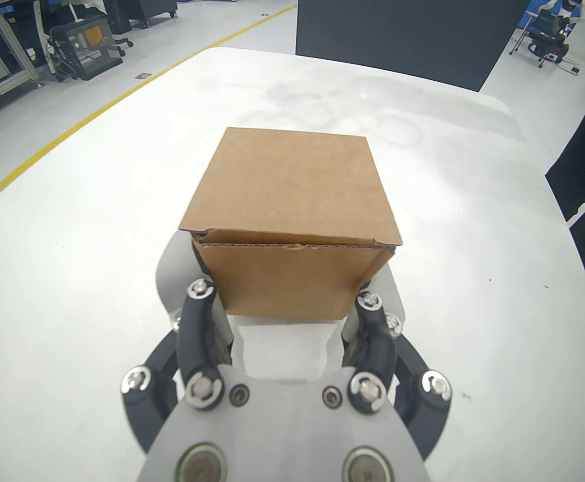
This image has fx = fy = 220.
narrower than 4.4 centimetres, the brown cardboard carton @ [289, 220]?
No
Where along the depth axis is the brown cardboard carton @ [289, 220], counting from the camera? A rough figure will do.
8 centimetres
